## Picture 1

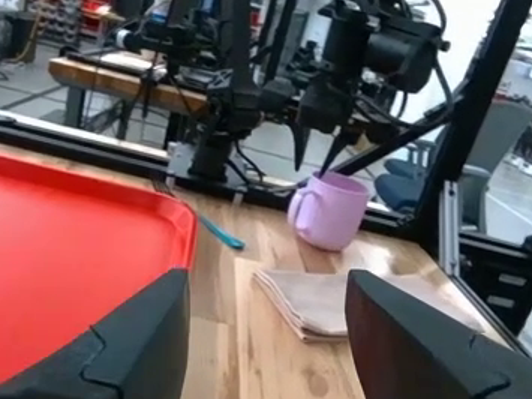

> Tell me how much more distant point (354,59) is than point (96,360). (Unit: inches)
Approx. 20.7 in.
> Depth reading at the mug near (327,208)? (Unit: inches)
Approx. 25.7 in.
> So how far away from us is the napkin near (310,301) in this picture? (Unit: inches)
Approx. 19.8 in.
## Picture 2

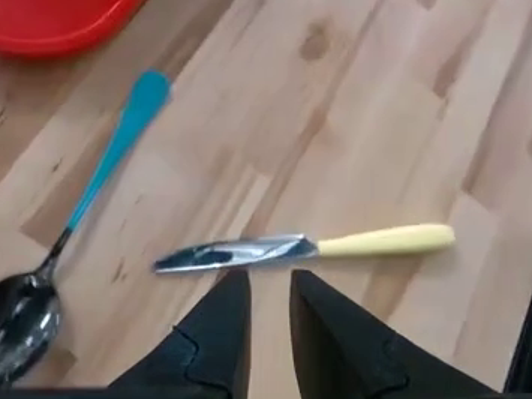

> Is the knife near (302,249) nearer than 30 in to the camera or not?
Yes.
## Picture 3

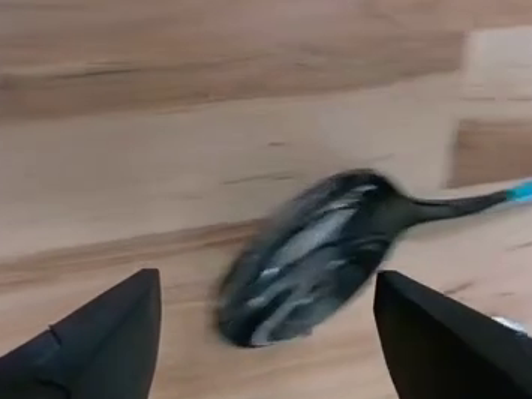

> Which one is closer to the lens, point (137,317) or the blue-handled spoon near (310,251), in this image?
Point (137,317).
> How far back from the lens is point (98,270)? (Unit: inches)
Approx. 4.9 in.
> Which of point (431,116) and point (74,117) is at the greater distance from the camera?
Point (431,116).
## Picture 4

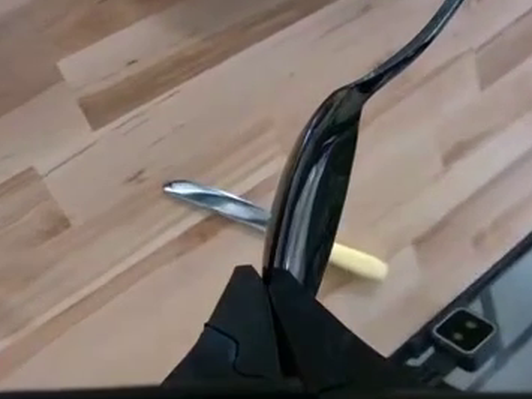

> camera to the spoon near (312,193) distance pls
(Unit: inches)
Approx. 4.0 in.
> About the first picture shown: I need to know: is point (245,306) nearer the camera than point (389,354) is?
No.
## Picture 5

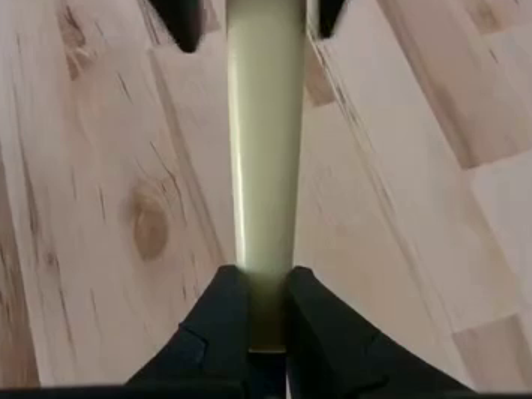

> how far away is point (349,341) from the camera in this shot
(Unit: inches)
Approx. 2.9 in.
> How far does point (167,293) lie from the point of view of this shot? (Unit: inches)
Approx. 8.8 in.
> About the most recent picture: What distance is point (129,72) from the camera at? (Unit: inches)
Approx. 10.3 in.
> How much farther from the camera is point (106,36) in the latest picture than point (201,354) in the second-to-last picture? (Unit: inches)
8.0 in.
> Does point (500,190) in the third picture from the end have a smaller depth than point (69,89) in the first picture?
Yes.
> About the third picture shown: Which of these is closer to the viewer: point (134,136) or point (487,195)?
Point (134,136).
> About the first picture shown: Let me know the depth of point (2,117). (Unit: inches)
Approx. 30.0 in.
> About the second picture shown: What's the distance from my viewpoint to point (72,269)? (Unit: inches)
Approx. 10.2 in.
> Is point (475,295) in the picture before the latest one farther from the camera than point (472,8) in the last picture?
Yes.
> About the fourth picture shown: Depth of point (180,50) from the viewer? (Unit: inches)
Approx. 11.9 in.
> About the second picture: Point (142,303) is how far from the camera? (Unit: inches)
Approx. 10.7 in.
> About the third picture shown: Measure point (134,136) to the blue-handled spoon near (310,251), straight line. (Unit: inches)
Approx. 2.0 in.
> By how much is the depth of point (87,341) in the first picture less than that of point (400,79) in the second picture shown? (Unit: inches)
12.4 in.
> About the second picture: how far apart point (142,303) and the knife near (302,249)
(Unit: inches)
Approx. 4.1 in.
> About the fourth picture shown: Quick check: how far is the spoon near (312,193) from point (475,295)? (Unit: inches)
Approx. 18.6 in.
